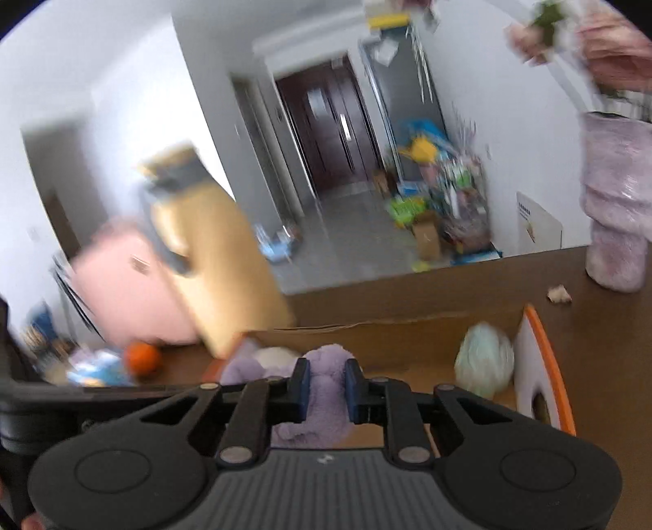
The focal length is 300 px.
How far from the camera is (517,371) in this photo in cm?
23.8

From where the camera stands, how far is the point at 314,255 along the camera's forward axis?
273.2 cm

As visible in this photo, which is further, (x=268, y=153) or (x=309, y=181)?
(x=309, y=181)

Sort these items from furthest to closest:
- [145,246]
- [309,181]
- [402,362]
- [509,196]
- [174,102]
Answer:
[309,181]
[174,102]
[509,196]
[145,246]
[402,362]

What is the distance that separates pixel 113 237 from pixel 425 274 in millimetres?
532

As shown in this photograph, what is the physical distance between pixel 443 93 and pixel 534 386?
2489 millimetres

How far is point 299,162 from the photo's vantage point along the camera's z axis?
13.555 ft

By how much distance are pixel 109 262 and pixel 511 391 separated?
23.46 inches

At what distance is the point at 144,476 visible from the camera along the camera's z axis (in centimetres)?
4.2

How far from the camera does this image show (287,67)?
3464 millimetres

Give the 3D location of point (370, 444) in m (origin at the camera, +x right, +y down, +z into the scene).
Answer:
(0.039, 0.138, 0.254)

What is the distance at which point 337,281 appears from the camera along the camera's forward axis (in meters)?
2.206

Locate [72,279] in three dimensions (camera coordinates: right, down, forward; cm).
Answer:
(-51.8, -3.2, 45.6)

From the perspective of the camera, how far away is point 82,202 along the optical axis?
9.065 feet

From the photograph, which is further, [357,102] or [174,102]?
[357,102]

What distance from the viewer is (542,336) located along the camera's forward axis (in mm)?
204

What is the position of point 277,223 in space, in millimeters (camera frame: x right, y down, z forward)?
(-561, -805, 3342)

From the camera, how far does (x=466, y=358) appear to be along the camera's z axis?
245 mm

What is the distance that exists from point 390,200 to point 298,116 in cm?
195.2

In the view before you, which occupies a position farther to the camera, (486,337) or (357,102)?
(357,102)

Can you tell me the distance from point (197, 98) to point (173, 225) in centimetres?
252.0

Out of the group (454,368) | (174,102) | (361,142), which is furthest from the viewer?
(361,142)

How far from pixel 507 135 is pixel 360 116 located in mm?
3287
